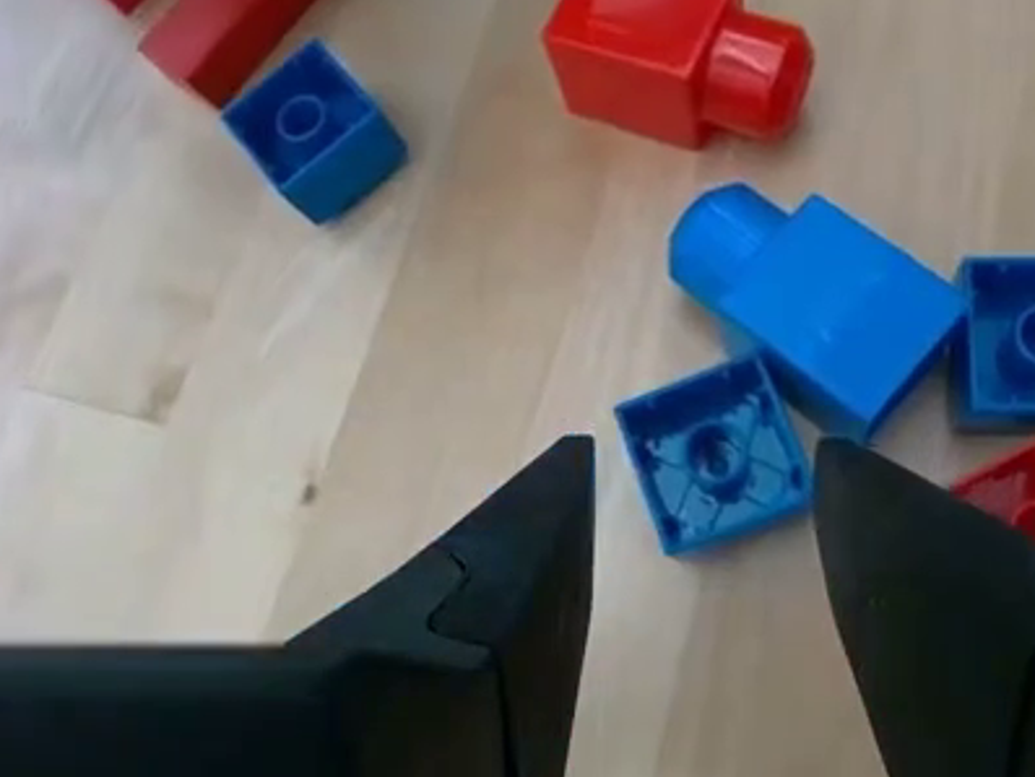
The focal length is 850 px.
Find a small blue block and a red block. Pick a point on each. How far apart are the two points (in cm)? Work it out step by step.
Small blue block: pixel (706, 450), depth ≈ 17.5 cm
Red block: pixel (669, 45), depth ≈ 18.7 cm
Gap across the image ≈ 8.9 cm
Depth gap = 18.7 − 17.5 = 1.2 cm
Total distance = √(gap across the image² + depth gap²) = √(8.9² + 1.2²) = 9.0 cm
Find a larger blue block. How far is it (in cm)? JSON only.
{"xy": [817, 310], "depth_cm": 16.2}
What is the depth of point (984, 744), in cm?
6.5
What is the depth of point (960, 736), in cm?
6.9
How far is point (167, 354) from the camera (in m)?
0.218
